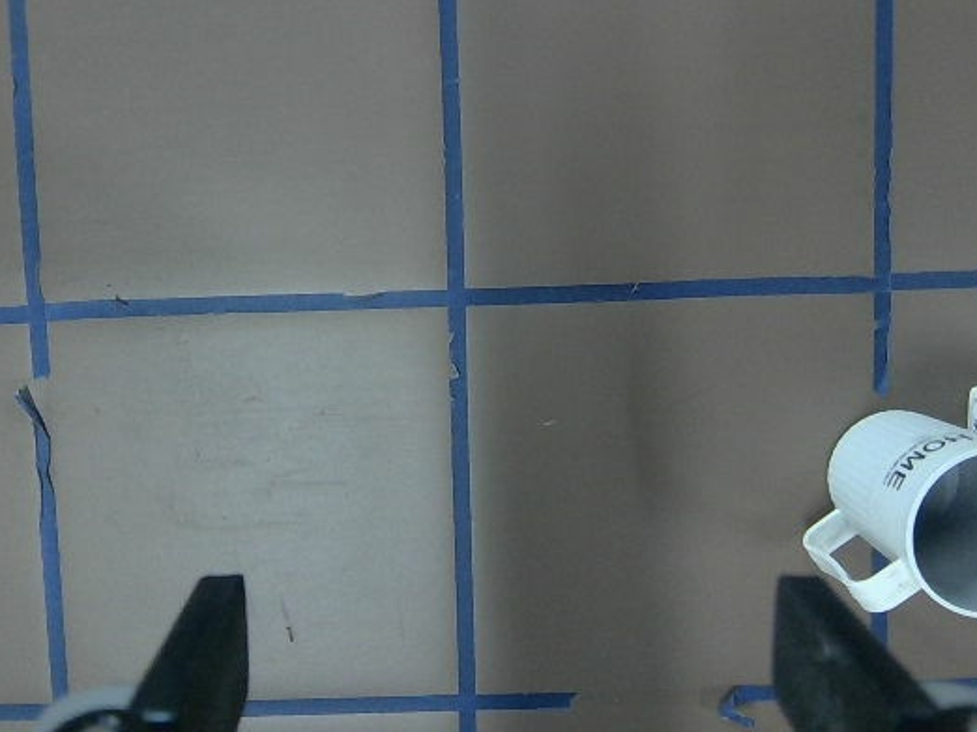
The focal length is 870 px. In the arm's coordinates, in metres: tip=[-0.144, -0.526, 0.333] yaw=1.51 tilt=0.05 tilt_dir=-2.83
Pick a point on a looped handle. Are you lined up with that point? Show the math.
Looped handle: pixel (878, 592)
Where the gripper would land: (470, 350)
Error right in the image ≈ 0.198 m
Error up in the image ≈ -0.110 m
Image right, in the arm's axes = (cos(yaw), sin(yaw)) = (cos(1.51), sin(1.51)) = (0.061, 0.998)
Image up, in the arm's axes = (-sin(yaw), cos(yaw)) = (-0.998, 0.061)
Move = error right * image right + error up * image up = 0.198 * (0.061, 0.998) + (-0.110) * (-0.998, 0.061) = (0.122, 0.191) m
Target = tip + move = (-0.144, -0.526) + (0.122, 0.191) = (-0.022, -0.335) m
Distance to move = sqrt(0.122^2 + 0.191^2) = 0.227 m
Lined up (within 0.02 m)? 0.227 >= 0.02, so no
